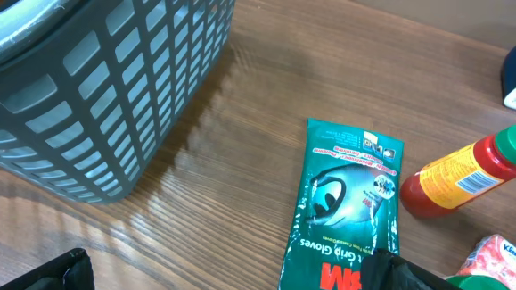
Input: After a horizontal flip of the image, would the teal packet @ (344, 221) sit on the left side of the green cap @ (503, 134)? Format: JSON
Output: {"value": "no"}
Input: With scissors working down from the picture's top, which of the teal packet @ (344, 221) or the green cap @ (503, 134) do they reach first? Format: JSON
Output: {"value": "the green cap"}
Input: To drag a cursor across this photo from the green cap @ (503, 134) to the teal packet @ (344, 221), which way would you move the mouse, right or left? Format: JSON
Output: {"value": "left"}
